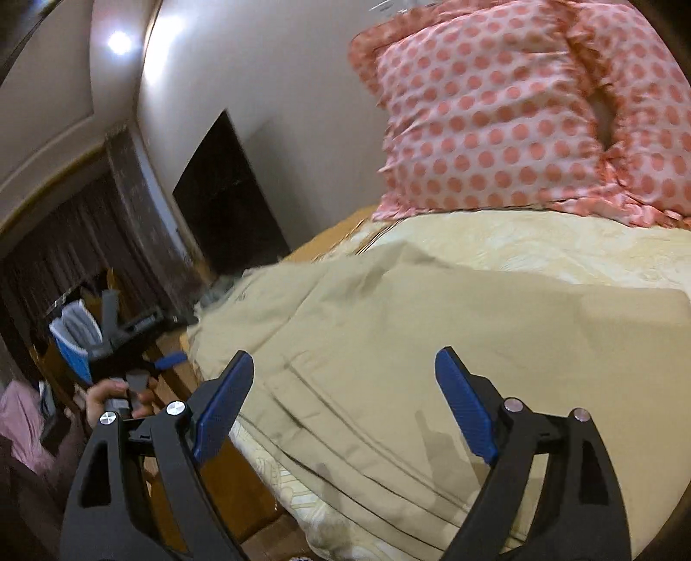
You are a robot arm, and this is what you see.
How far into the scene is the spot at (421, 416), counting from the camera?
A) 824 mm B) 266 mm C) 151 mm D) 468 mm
C)
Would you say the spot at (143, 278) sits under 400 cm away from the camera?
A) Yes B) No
A)
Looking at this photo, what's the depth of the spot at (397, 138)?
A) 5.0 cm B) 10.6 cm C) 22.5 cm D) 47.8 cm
D)
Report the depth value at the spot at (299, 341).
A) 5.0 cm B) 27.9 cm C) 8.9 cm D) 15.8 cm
B)
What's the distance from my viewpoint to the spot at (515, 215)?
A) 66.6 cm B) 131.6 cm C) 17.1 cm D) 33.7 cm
D)
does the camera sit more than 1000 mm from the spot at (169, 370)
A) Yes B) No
B)
